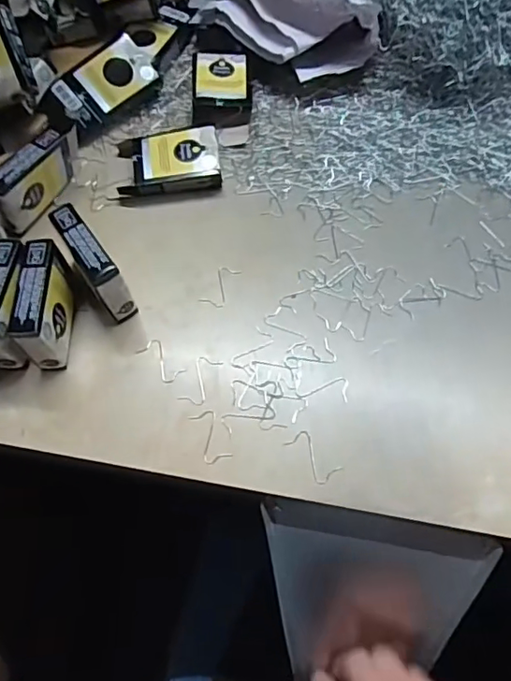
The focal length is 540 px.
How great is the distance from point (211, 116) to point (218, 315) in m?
0.193

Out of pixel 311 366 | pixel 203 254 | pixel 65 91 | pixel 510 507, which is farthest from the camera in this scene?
pixel 65 91

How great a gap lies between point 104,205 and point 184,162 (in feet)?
0.251

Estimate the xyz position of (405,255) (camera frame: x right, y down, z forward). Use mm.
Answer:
(117, -66, 419)

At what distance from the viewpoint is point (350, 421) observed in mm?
358

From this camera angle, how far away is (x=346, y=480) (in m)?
0.339

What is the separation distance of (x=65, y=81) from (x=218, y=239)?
0.679 ft

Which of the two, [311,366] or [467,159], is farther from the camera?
[467,159]

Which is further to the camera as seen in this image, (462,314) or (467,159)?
(467,159)

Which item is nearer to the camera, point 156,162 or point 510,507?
point 510,507

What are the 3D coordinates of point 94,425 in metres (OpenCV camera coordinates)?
(-0.107, 0.057, 0.360)

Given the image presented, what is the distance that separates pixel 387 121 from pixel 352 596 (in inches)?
15.64

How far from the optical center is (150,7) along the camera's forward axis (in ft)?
1.697

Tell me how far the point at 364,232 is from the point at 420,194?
0.210ft

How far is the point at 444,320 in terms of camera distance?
39.2 cm

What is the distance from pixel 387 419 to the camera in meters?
0.357

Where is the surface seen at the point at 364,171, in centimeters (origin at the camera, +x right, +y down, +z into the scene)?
(9.3, -14.4, 46.0)

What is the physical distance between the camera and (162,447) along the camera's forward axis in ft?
1.152

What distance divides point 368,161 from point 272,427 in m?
0.253

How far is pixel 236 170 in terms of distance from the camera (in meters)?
0.467

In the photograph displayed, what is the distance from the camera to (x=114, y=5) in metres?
0.508

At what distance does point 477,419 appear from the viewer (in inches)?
14.06

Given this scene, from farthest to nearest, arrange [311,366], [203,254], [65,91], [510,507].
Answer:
[65,91], [203,254], [311,366], [510,507]
